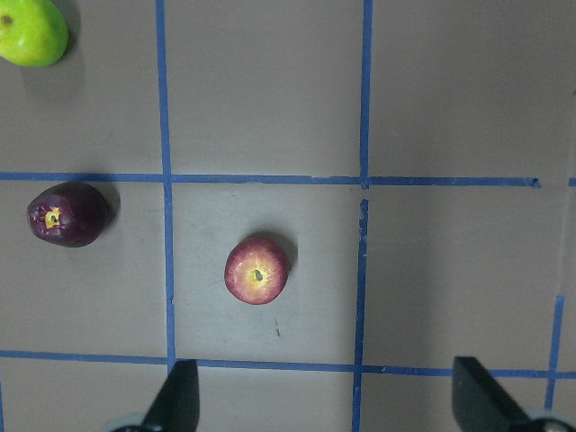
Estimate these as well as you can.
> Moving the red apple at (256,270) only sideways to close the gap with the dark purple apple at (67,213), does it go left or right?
Left.
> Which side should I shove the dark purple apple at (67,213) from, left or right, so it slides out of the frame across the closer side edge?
Right.
